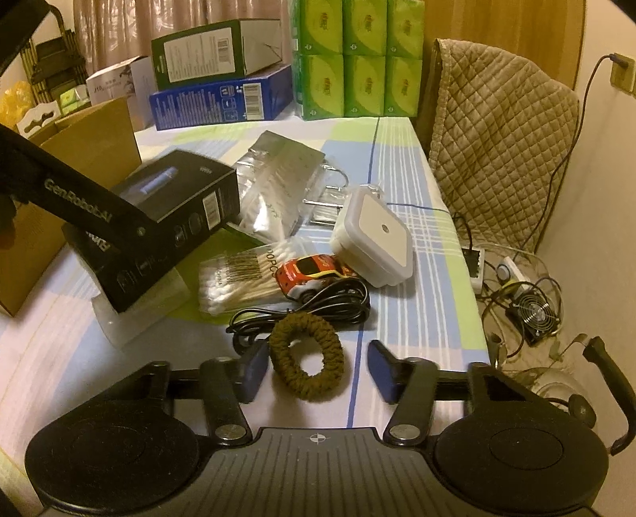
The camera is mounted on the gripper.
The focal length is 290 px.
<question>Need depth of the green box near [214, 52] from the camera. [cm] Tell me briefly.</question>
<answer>Close to 41.7 centimetres.</answer>
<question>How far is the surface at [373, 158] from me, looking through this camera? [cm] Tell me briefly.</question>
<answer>Somewhere near 39.4 centimetres.</answer>
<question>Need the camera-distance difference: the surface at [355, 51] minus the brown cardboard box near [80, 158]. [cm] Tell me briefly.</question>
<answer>About 14.5 centimetres.</answer>
